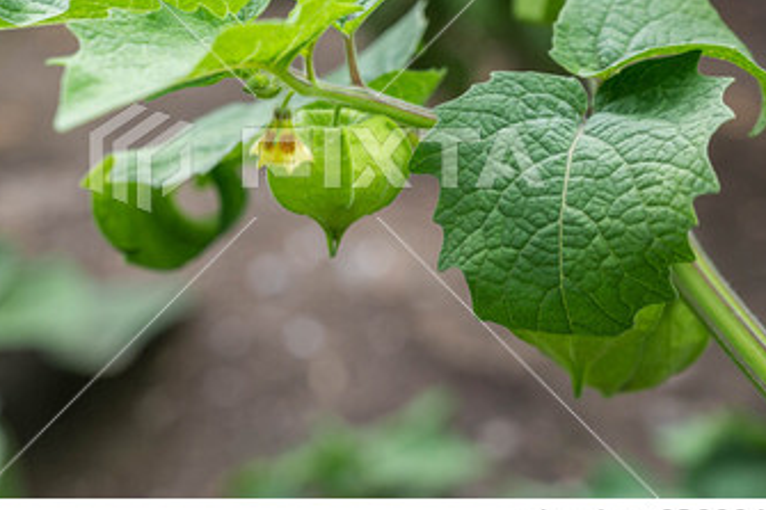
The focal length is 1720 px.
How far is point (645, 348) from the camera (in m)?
0.35
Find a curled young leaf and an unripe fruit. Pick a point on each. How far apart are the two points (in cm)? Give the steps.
Curled young leaf: pixel (650, 35), depth ≈ 33.5 cm
Unripe fruit: pixel (339, 168), depth ≈ 31.3 cm
Gap in the image plane ≈ 6.6 cm
Depth gap = 33.5 - 31.3 = 2.2 cm
Distance = √(gap in the image plane² + depth gap²) = √(6.6² + 2.2²) = 7.0 cm
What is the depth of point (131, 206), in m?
0.36
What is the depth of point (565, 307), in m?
0.31
